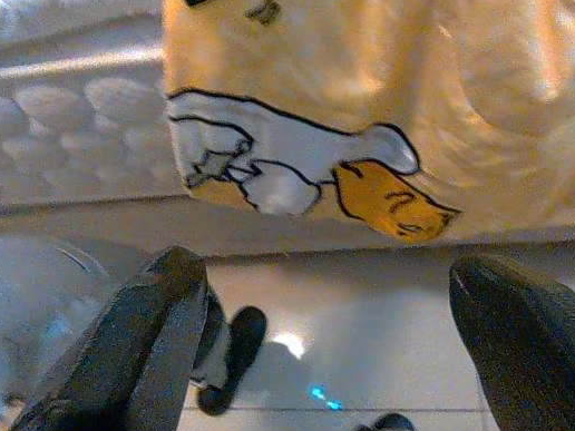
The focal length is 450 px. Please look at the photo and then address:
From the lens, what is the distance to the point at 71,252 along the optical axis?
296 mm

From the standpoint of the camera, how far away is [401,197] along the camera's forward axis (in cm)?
48.7

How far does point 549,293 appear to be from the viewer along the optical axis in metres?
0.075

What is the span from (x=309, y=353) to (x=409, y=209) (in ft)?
1.206

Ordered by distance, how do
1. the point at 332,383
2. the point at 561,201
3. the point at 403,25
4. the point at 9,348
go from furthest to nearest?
the point at 332,383, the point at 561,201, the point at 403,25, the point at 9,348

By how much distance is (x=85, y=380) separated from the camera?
2.40 inches

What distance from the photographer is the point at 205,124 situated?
0.418 meters

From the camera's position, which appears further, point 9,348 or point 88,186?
point 88,186

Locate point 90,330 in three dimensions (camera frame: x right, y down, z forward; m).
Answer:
(-0.030, 0.018, 0.070)

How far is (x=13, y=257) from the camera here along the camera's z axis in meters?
0.255

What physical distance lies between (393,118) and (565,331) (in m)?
0.344

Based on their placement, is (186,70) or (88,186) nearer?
(186,70)

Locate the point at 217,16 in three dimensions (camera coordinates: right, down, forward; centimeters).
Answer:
(-4.9, -13.9, 32.3)

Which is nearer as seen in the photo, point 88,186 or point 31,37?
point 31,37

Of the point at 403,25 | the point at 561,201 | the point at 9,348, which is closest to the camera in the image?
the point at 9,348

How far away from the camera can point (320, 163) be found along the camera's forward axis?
46.6cm

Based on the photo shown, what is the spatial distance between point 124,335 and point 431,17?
316 mm

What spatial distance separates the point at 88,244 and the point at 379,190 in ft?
0.973

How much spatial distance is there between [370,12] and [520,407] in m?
0.298

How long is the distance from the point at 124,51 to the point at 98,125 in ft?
0.366

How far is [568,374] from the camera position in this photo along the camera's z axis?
63mm

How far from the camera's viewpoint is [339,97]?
0.376 metres

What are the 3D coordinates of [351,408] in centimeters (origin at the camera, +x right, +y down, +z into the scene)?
(10.2, 30.9, 71.9)
